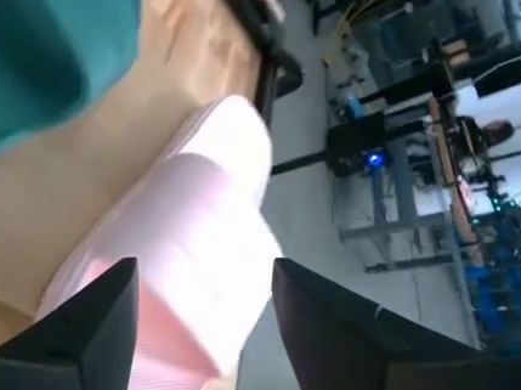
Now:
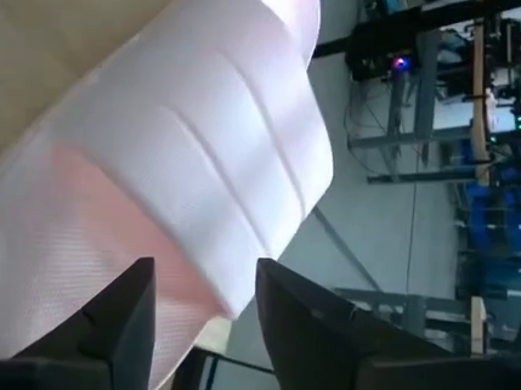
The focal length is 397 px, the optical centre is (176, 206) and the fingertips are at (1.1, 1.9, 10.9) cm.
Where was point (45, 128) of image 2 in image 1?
[90, 248]
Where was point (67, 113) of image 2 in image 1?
[102, 239]
